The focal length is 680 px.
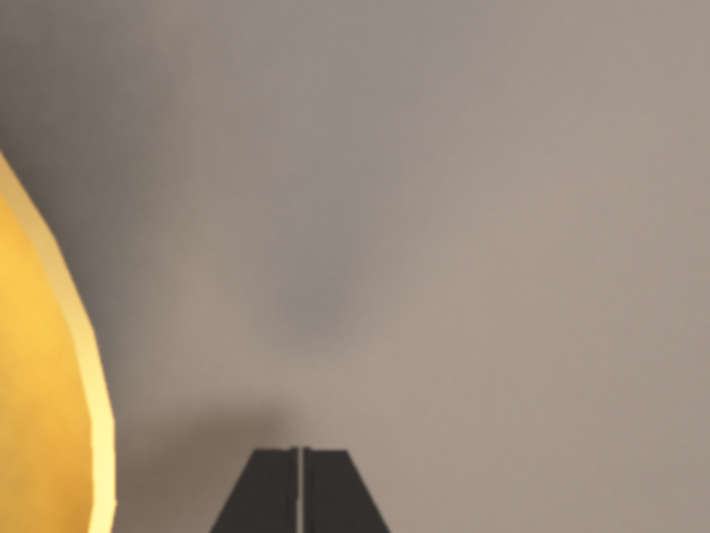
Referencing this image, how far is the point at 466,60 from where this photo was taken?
12.0 cm

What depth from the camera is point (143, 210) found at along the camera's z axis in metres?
0.124

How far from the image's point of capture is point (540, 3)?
11.7 centimetres

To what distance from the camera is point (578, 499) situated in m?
0.154

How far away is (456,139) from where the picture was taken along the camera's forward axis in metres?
0.124

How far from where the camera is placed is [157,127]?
0.391 feet

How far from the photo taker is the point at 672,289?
13.8 cm

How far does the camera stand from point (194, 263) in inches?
5.06

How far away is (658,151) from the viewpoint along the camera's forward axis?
0.421 feet

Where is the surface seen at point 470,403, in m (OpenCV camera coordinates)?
(0.023, 0.028, 0.144)
